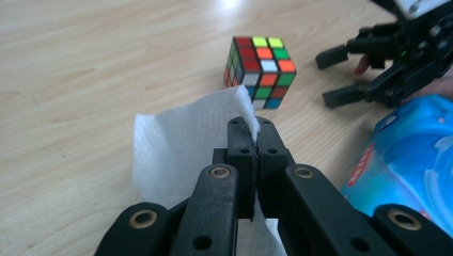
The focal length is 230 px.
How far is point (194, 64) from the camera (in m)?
0.29
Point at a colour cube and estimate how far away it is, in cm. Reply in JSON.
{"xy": [260, 65], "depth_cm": 22.3}
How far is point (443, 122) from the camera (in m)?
0.20
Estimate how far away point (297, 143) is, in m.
0.25
